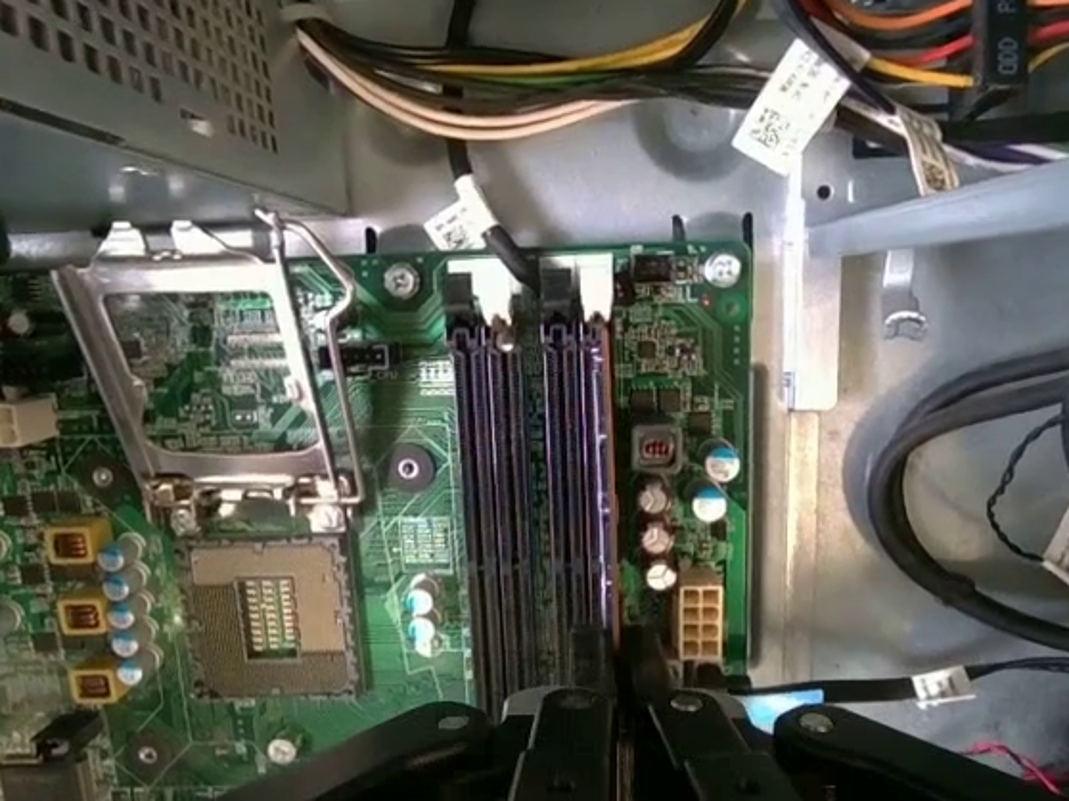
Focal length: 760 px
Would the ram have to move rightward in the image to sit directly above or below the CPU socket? no
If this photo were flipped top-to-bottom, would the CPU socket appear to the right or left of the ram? left
